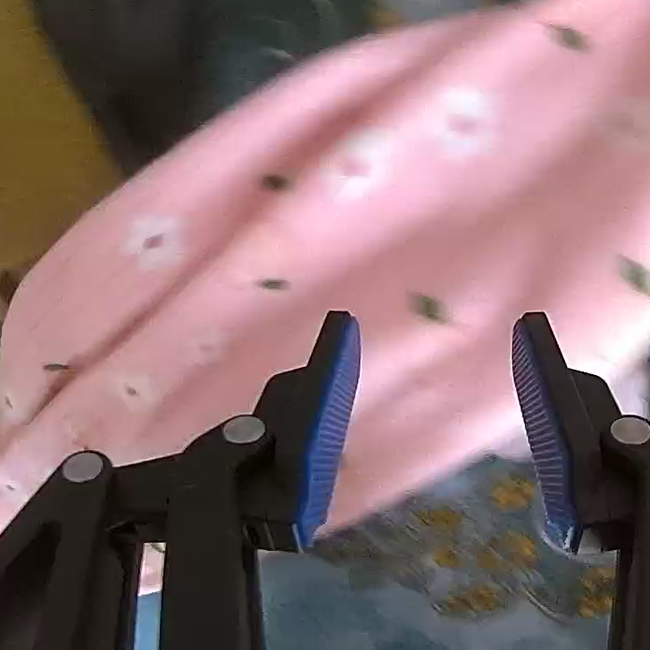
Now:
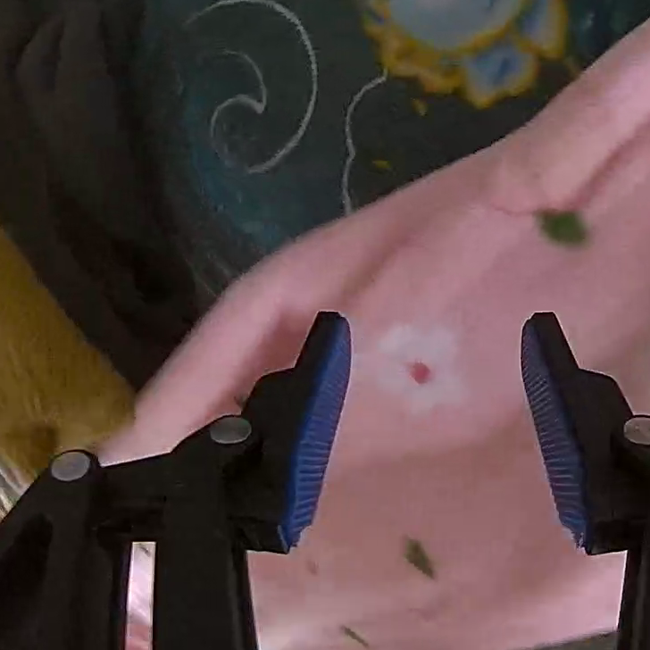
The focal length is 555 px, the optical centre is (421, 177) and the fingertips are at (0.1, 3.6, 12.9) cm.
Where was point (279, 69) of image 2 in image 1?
[308, 33]
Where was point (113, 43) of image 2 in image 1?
[179, 0]
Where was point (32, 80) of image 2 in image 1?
[120, 4]
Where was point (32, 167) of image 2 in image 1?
[106, 68]
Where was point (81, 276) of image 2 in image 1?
[125, 135]
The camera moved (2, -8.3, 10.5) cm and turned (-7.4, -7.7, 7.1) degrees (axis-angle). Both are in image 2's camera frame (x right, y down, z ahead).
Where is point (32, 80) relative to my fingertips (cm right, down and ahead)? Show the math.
Match in image 1: (120, 4)
Lens distortion: too large to triangulate
Depth: about 23.8 cm
Right of the camera: about -20.7 cm
Down from the camera: about -5.1 cm
From the fingertips = (right, down, depth) - fingertips = (-20.7, -5.1, 23.8) - (0.1, 3.6, 12.9) = (-20.8, -8.7, 10.9) cm
Would closing now pinch that exact spot? no
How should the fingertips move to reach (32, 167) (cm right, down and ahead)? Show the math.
Match in image 1: (106, 68)
Lens distortion: too large to triangulate
Depth: about 22.7 cm
Right of the camera: about -19.4 cm
Down from the camera: about -0.5 cm
From the fingertips = (right, down, depth) - fingertips = (-19.4, -0.5, 22.7) - (0.1, 3.6, 12.9) = (-19.5, -4.1, 9.8) cm
Would closing now pinch that exact spot? no
